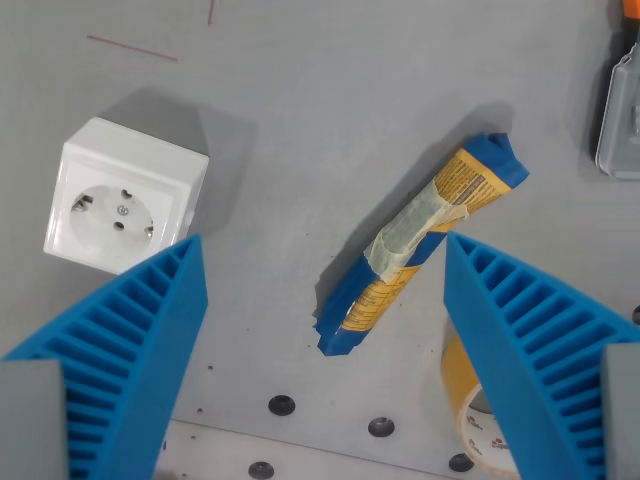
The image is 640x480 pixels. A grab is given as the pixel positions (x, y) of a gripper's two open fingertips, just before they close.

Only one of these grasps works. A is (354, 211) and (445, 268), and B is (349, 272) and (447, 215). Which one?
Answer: A

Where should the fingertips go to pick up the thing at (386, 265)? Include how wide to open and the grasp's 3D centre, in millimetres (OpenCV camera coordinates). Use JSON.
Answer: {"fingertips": [[362, 217], [434, 266]], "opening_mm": 53, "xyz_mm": [44, -2, 346]}

